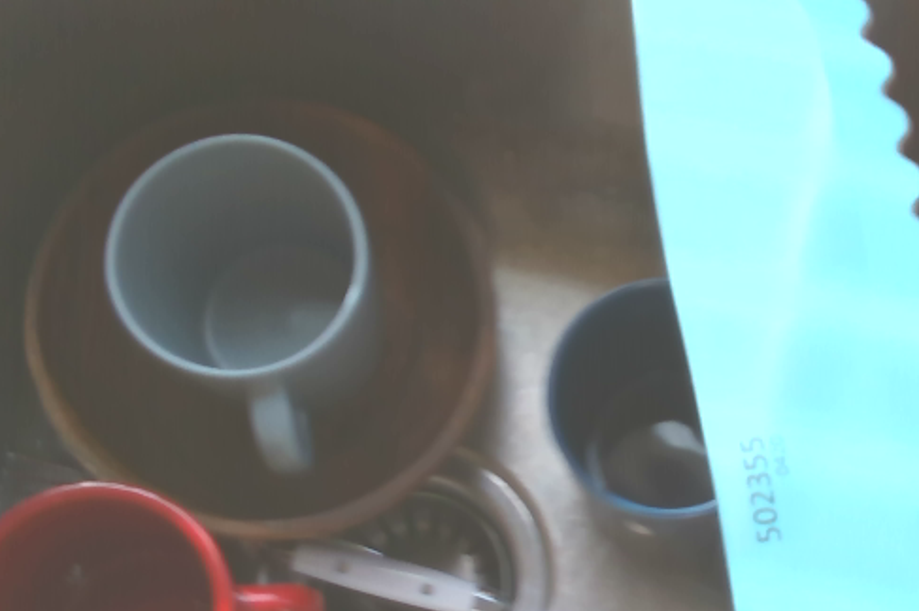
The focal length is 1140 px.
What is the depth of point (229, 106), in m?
0.489
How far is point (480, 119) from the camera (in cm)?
51.3
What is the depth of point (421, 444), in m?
0.462
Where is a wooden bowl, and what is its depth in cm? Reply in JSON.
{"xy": [148, 429], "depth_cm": 46.5}
